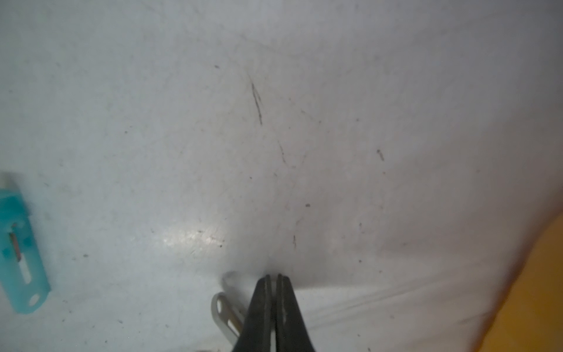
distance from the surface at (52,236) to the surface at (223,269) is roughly 79 millimeters
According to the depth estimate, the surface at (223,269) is 93 millimeters from the camera.
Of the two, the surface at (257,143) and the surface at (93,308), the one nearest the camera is the surface at (257,143).
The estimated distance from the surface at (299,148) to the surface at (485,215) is 84 millimeters.
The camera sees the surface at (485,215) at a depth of 84 millimeters.
